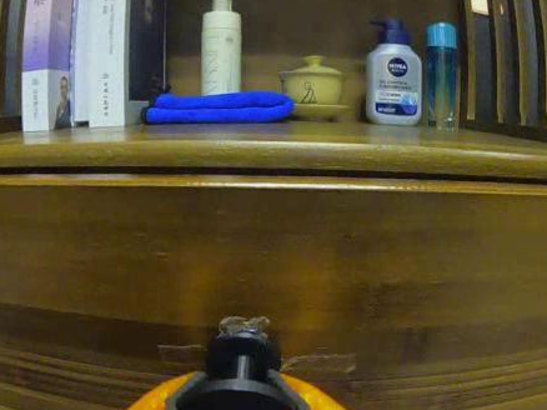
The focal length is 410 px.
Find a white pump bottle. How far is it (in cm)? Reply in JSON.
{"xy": [221, 39], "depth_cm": 38.5}
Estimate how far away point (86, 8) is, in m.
0.320
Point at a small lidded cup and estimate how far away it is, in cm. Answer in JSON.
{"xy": [312, 86], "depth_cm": 40.5}
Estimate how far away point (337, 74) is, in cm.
40.4
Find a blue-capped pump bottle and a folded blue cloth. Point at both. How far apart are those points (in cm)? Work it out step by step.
Blue-capped pump bottle: at (394, 76), depth ≈ 39.3 cm
Folded blue cloth: at (217, 108), depth ≈ 35.6 cm
Difference across the image ≈ 19.2 cm
Depth difference = 39.3 - 35.6 = 3.7 cm
Total distance = √(difference across the image² + depth difference²) = √(19.2² + 3.7²) = 19.6 cm
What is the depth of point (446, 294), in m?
0.134
